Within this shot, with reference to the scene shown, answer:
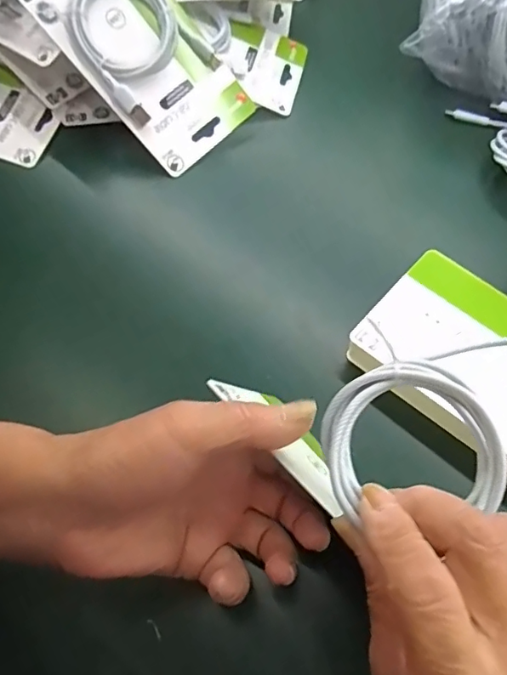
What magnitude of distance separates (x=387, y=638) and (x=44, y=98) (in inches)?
19.40

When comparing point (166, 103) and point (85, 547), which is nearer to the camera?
point (85, 547)

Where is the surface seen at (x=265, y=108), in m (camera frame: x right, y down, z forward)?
(0.015, -0.200, 0.490)

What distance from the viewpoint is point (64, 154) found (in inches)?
19.67

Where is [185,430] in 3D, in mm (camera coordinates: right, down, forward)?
(-28, 43, 237)

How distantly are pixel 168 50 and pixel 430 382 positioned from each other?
1.192 feet

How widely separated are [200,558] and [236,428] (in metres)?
0.08

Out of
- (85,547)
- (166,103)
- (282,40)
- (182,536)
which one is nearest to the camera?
(85,547)

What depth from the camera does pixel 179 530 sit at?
0.27 metres

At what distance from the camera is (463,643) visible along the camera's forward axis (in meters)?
0.16

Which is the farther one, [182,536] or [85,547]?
[182,536]

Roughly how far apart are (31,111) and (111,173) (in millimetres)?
80

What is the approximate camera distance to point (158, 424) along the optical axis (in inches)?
9.41

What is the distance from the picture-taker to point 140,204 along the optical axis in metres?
0.60

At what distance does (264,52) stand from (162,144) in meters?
0.14

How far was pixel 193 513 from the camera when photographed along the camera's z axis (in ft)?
0.90

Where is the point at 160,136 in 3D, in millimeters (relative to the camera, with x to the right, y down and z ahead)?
(-74, -164, 467)

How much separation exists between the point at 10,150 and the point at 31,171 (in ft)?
0.07

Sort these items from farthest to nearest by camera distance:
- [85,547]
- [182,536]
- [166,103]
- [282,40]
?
[282,40]
[166,103]
[182,536]
[85,547]

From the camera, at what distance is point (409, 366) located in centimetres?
22.8

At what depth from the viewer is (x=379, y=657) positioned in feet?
0.65

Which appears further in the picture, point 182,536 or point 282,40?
point 282,40

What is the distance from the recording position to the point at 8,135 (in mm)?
497
